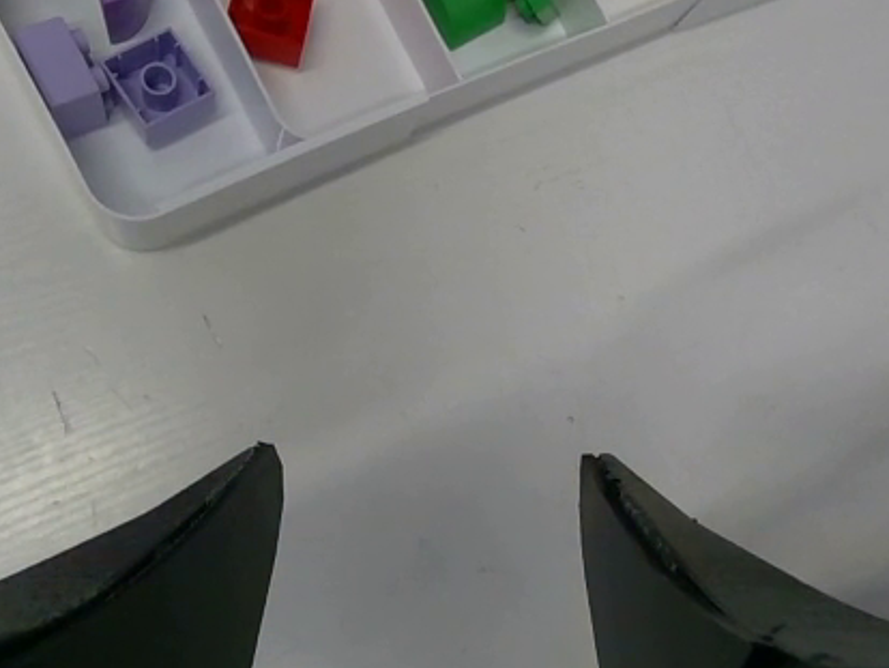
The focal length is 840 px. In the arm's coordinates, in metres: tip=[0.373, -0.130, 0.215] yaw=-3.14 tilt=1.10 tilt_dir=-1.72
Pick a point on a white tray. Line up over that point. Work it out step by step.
White tray: pixel (381, 76)
Going straight down, the gripper lands at: (304, 500)
Error right in the picture ~ 0.023 m
Error up in the picture ~ 0.187 m
Picture right, in the arm's axes = (cos(yaw), sin(yaw)) = (cos(-3.14), sin(-3.14)) = (-1.000, -0.002)
Picture up, in the arm's axes = (-sin(yaw), cos(yaw)) = (0.002, -1.000)
Move = error right * picture right + error up * picture up = 0.023 * (-1.000, -0.002) + 0.187 * (0.002, -1.000) = (-0.023, -0.187) m
New position = tip + move = (0.373, -0.130) + (-0.023, -0.187) = (0.350, -0.317) m
Length of the move = sqrt((-0.023)**2 + (-0.187)**2) = 0.188 m
Lined up already (within 0.02 m)? 0.188 >= 0.02, so no
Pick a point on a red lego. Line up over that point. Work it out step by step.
Red lego: pixel (271, 1)
Going straight down, the gripper lands at: (304, 500)
Error right in the picture ~ -0.028 m
Error up in the picture ~ 0.201 m
Picture right, in the arm's axes = (cos(yaw), sin(yaw)) = (cos(-3.14), sin(-3.14)) = (-1.000, -0.002)
Picture up, in the arm's axes = (-sin(yaw), cos(yaw)) = (0.002, -1.000)
Move = error right * picture right + error up * picture up = -0.028 * (-1.000, -0.002) + 0.201 * (0.002, -1.000) = (0.028, -0.201) m
New position = tip + move = (0.373, -0.130) + (0.028, -0.201) = (0.401, -0.331) m
Length of the move = sqrt(0.028**2 + (-0.201)**2) = 0.203 m
Lined up already (within 0.02 m)? 0.203 >= 0.02, so no
